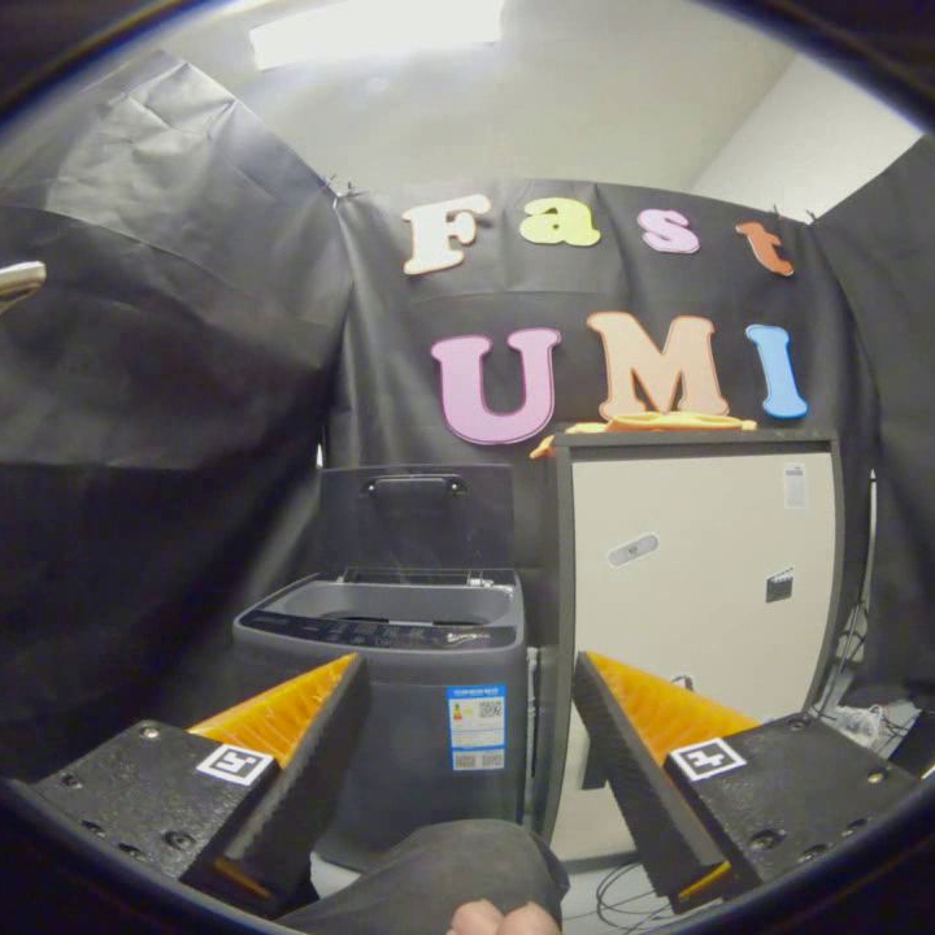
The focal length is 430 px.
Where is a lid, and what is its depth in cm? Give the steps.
Pixel: (412, 517)
Opposite edges: (321, 518), (511, 516)
Span in the image = sqrt((511 - 321)^2 + (518 - 516)^2) = 190 px
True span ≈ 33.5 cm
Distance = focal length * true span / span in the image = 430 * 33.5 / 190 = 75.8 cm
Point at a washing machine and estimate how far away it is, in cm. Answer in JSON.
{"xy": [412, 599], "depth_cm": 67.2}
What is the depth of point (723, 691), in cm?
37.4
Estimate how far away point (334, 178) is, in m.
0.999
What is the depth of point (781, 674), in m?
0.370
